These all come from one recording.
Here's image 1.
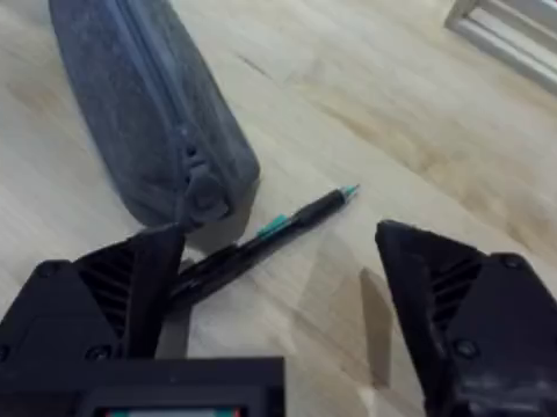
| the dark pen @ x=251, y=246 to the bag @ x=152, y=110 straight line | 93 mm |
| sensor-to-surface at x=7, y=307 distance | 214 mm |
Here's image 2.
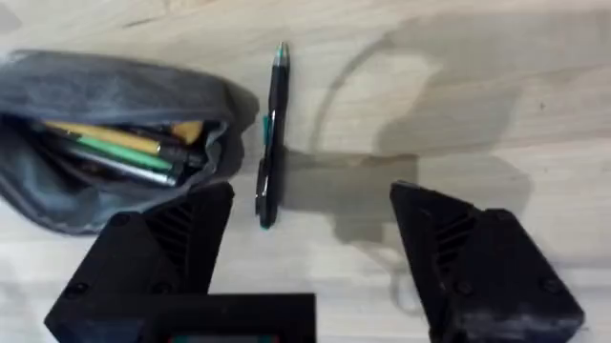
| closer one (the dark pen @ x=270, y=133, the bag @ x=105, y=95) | the bag |
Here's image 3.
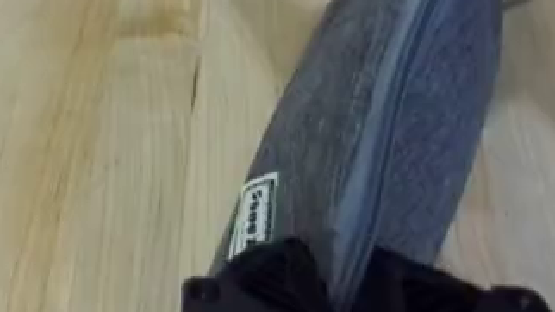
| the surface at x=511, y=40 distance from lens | 351 mm |
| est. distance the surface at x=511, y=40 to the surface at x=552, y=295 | 138 mm |
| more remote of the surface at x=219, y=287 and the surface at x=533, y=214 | the surface at x=533, y=214 |
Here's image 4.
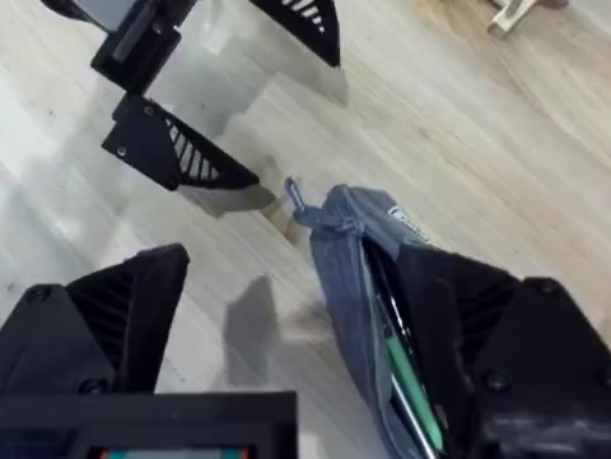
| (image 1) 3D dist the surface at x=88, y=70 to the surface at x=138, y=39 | 52 mm |
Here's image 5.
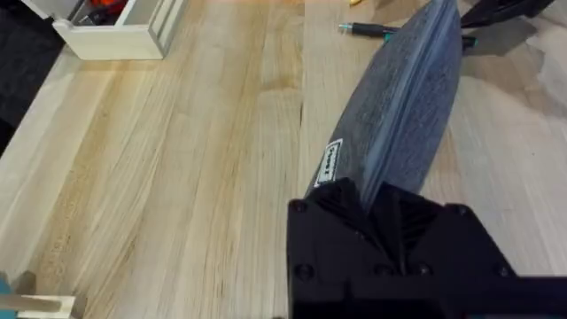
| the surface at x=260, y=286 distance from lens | 244 mm |
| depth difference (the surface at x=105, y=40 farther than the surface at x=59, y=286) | 106 mm |
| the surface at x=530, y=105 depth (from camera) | 295 mm |
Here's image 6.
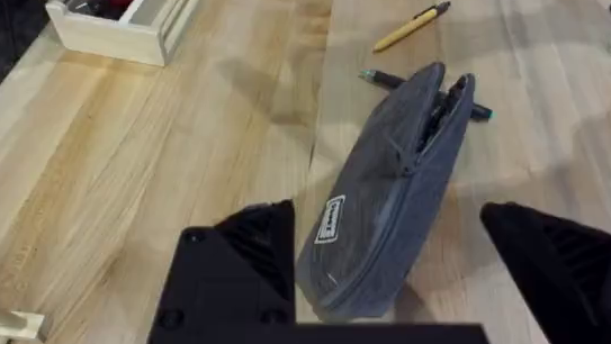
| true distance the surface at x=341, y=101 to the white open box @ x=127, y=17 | 232 mm |
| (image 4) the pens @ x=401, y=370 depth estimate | 326 mm |
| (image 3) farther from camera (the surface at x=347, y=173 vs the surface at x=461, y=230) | the surface at x=461, y=230 |
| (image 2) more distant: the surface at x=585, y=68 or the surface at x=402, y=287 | the surface at x=402, y=287 |
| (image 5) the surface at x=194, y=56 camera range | 382 mm |
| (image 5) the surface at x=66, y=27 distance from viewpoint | 360 mm |
